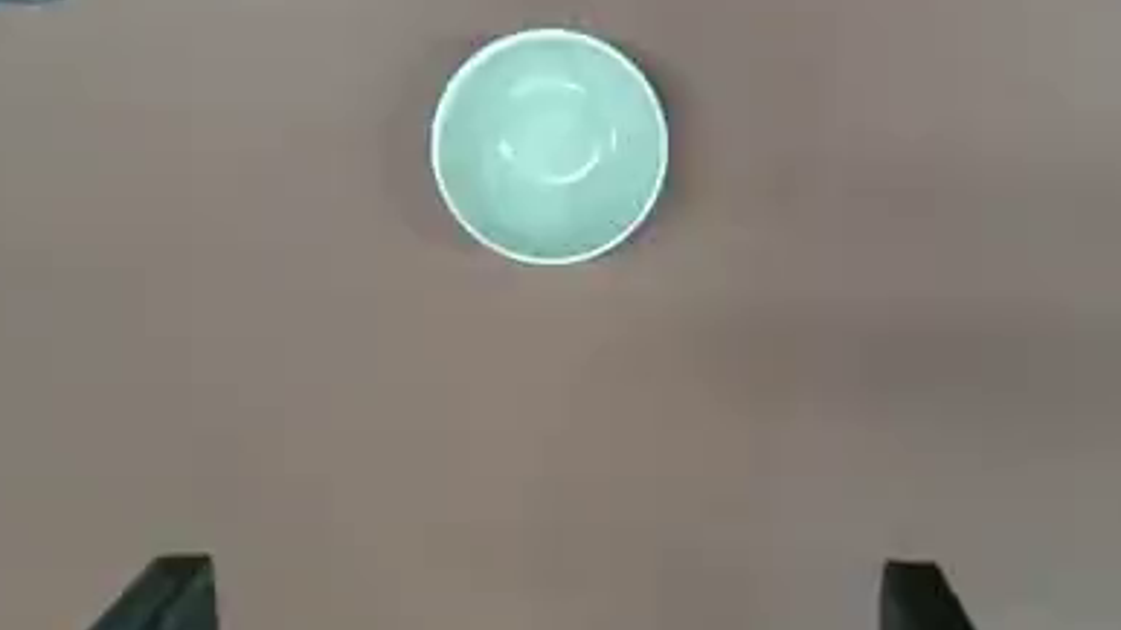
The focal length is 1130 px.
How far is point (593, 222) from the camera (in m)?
0.611
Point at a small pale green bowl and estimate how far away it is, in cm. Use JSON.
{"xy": [547, 132], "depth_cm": 62.0}
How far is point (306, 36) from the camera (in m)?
0.626
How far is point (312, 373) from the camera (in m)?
0.651
